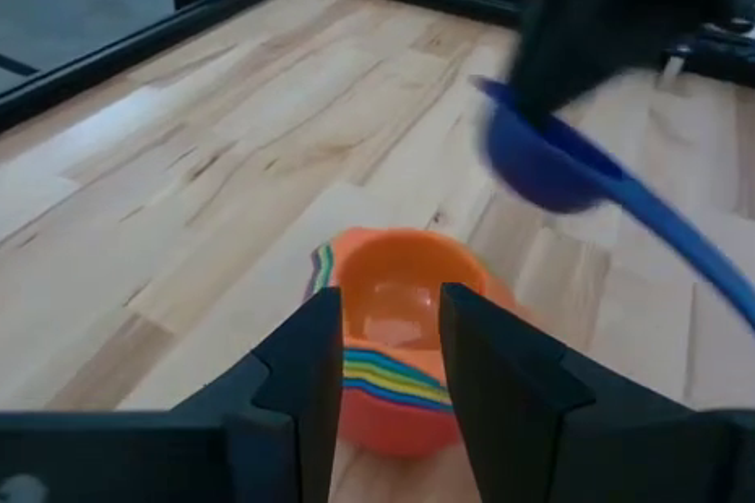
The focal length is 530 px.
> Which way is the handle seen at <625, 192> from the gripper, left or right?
right
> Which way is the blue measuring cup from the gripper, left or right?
right
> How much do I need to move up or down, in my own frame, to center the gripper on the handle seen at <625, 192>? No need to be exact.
1 centimetre up relative to the gripper axis.
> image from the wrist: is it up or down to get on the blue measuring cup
Direction: up.
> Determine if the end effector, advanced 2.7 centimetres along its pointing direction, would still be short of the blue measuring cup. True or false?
true
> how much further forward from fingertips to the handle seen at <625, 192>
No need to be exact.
About 5 centimetres along the axis.
